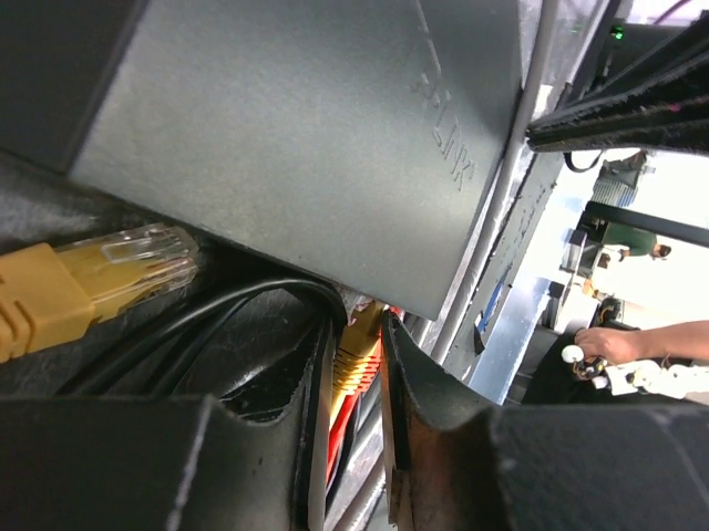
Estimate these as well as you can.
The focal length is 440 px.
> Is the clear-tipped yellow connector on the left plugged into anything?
No, its clear tip is exposed and not plugged into anything.
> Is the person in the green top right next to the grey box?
No, that person is far off in the background.
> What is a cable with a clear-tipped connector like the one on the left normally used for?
It is normally used to connect devices to a wired computer network.
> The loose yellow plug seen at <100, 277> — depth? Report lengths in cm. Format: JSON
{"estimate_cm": 6.9}
